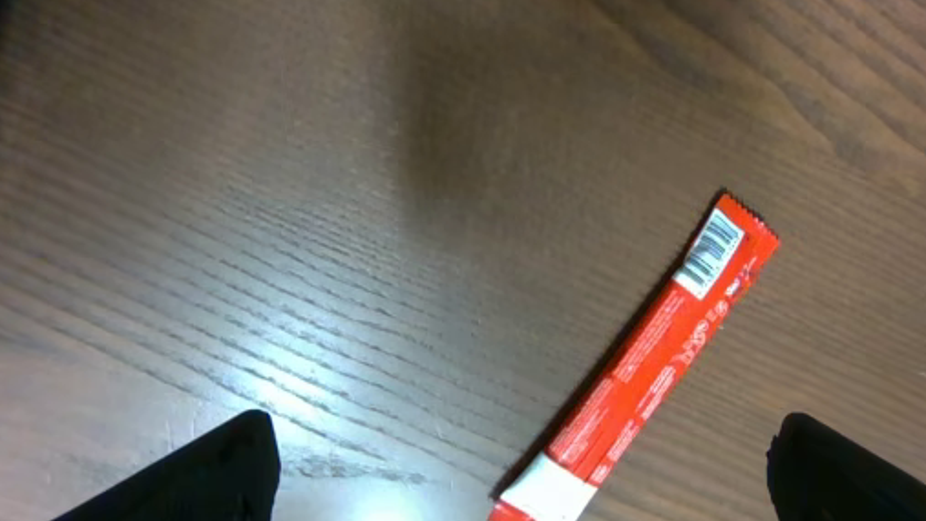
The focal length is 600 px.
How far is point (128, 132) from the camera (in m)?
0.201
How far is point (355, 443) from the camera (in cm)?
22.5
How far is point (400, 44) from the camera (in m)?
0.211
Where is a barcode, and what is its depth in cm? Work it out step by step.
Position in the image: (716, 245)
Edge pixels: (688, 290), (730, 221)
Size in the image = √((730 − 688)² + (290 − 221)²) = 81 px
Actual size ≈ 3.2 cm
Distance = focal length × actual size / size in the image = 600 × 3.2 / 81 = 23.7 cm
